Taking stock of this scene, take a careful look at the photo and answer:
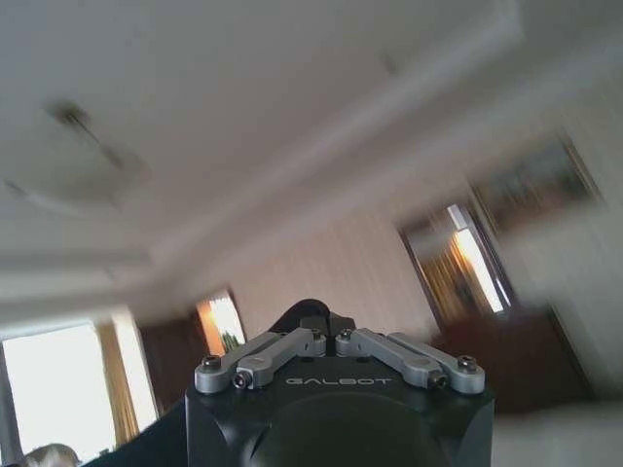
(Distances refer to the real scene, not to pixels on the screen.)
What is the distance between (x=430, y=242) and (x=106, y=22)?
8.467 ft

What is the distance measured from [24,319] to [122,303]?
3.234ft

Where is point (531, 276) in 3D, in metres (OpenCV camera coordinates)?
(1.628, 0.298, 2.753)

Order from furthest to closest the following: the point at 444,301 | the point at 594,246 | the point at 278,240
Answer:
the point at 278,240 → the point at 444,301 → the point at 594,246

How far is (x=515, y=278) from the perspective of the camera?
2805 millimetres

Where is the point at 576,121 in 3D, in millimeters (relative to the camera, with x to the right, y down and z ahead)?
(1860, -792, 2606)

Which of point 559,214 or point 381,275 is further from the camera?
point 381,275

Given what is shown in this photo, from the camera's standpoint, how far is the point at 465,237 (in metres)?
2.96

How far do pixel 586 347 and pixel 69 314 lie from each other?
441.7 centimetres

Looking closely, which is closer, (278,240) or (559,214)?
(559,214)

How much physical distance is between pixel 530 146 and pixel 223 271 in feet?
10.63

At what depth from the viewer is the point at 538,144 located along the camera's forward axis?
271.2 cm

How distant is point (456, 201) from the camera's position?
3.02m

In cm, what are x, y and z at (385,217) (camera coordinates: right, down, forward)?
(68.6, -16.0, 331.8)

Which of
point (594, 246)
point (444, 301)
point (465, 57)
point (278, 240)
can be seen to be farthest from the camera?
point (278, 240)

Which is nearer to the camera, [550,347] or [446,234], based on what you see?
[550,347]

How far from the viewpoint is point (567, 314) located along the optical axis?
2.62 meters

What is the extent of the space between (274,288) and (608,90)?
3.16 m

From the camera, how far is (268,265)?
403.7 centimetres

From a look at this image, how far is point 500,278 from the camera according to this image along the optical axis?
2.83 meters

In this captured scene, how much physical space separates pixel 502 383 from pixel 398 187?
167.7 cm

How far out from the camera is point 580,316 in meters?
2.58

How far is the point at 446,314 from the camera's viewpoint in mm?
3015
